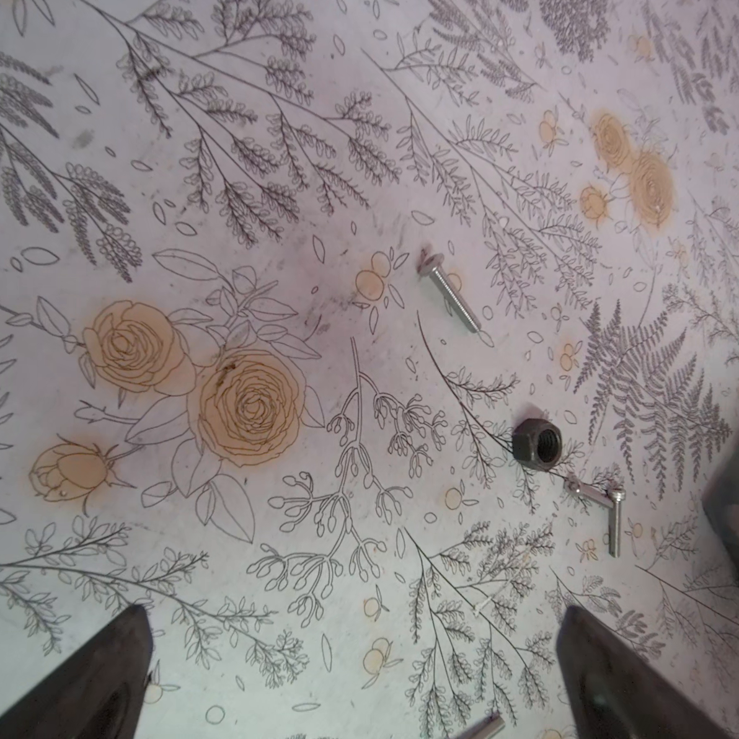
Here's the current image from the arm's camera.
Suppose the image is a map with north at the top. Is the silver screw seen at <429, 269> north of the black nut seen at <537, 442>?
Yes.
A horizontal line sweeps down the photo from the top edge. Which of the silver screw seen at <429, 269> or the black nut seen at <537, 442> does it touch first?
The silver screw.
